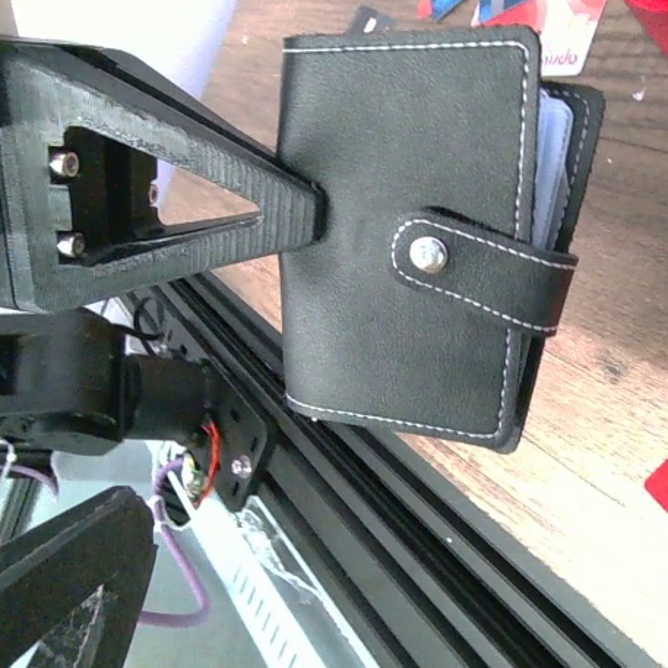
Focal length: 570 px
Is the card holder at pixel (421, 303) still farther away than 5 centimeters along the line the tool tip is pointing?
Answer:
yes
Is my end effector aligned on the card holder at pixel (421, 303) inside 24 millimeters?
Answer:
yes
